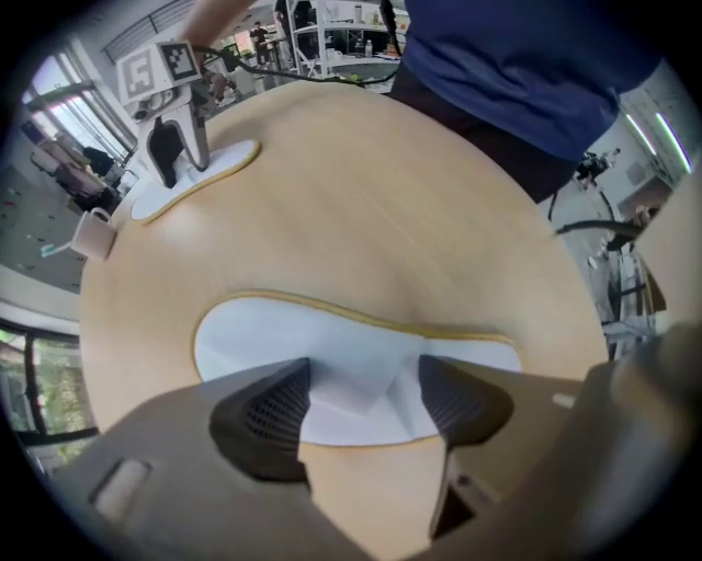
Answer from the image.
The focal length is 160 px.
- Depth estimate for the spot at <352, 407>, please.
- About 3.7 in.
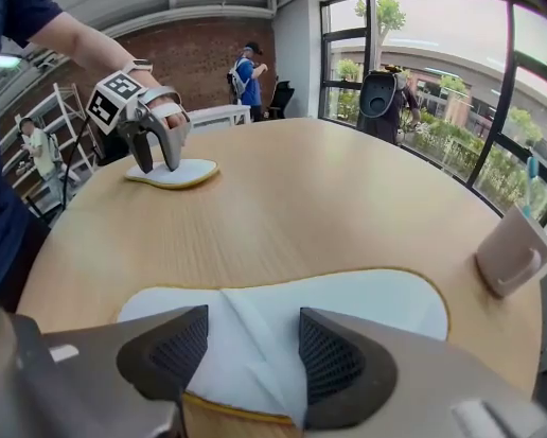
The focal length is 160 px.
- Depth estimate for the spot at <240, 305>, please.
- About 3.8 in.
